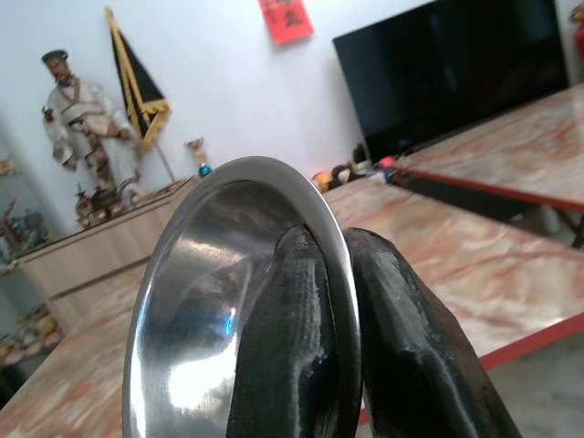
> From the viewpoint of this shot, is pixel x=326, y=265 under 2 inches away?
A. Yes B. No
B
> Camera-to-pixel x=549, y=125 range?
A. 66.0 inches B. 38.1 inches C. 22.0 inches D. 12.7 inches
B
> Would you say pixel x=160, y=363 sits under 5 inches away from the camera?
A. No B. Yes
A
